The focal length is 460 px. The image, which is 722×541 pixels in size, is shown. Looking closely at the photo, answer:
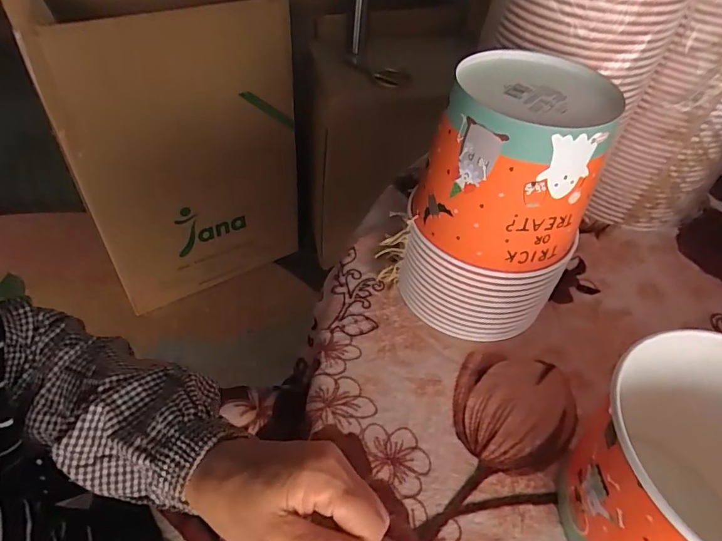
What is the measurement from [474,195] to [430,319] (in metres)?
0.154

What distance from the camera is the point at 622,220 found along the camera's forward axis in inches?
24.22

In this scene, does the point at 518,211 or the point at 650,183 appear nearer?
the point at 518,211

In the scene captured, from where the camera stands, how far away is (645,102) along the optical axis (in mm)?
503

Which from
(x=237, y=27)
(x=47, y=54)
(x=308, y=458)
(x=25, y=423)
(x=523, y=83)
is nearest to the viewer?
(x=308, y=458)

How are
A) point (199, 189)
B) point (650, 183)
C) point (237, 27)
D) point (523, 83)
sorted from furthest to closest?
point (199, 189), point (237, 27), point (650, 183), point (523, 83)

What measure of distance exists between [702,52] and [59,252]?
169.2 centimetres

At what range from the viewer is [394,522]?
34.3 cm

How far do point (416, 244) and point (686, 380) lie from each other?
238mm

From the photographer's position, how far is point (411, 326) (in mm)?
474

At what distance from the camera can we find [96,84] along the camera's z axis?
94.0 cm

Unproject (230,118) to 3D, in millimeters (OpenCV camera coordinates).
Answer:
(-312, -363, 1106)

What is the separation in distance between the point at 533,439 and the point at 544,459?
0.018 meters

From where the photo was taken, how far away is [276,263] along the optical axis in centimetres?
156.7

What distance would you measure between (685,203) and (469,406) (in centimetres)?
42.7

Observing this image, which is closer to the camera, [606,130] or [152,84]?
[606,130]

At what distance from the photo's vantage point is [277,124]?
1158 mm

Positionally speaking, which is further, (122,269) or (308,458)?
(122,269)

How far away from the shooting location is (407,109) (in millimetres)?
1303

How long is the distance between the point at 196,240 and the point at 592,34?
1.129 m

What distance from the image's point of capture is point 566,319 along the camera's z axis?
495mm

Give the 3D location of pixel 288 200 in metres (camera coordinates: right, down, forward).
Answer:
(-0.210, -0.204, 1.342)

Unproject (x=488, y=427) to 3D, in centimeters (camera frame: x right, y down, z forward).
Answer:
(11.1, 13.6, 40.3)
